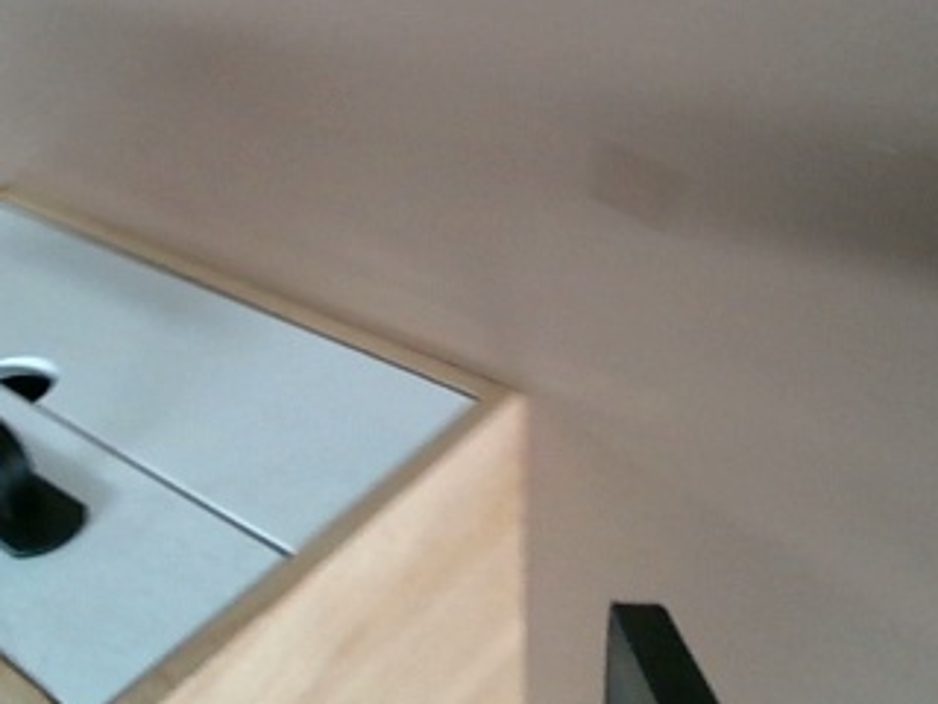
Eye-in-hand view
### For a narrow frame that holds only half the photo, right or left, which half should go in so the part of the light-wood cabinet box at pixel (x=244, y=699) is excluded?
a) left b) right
b) right

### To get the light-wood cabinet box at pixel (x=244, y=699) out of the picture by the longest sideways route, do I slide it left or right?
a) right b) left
a) right

